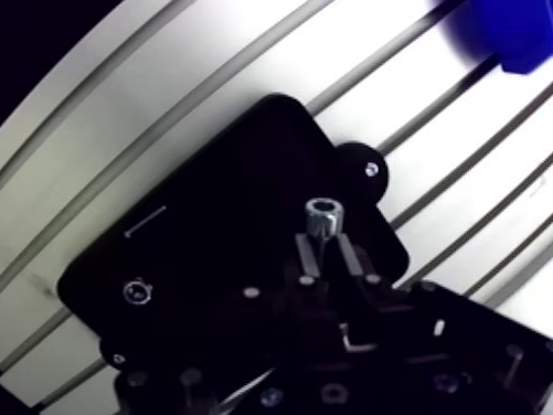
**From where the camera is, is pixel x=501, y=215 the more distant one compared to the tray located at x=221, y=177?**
yep

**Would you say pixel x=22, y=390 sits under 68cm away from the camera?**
yep

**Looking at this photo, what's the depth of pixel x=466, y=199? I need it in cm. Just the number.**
29.0

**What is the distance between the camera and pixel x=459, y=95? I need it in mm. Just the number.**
264

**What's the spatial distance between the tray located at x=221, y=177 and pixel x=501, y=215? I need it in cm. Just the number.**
21.8

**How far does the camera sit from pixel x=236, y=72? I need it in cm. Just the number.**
24.3

